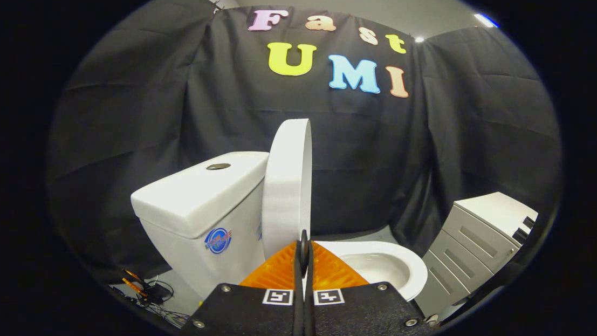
> Where along the depth axis is the point at (x=365, y=262), counting from the camera, in inches? Return JSON.
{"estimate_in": 17.8}
> Check if the point at (x=425, y=185) is closer to camera than the bowl at (x=383, y=265). Return JSON.
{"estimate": false}
> For this image, determine the depth of the point at (x=227, y=133). (in inches) Return JSON.
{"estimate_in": 35.9}
> Along the viewing direction, how far away is the point at (x=269, y=87), in inches? Return JSON.
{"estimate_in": 35.6}
> How far do you reckon the bowl at (x=383, y=265) is from the point at (x=269, y=87), in inches? Return JSON.
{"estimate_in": 42.9}
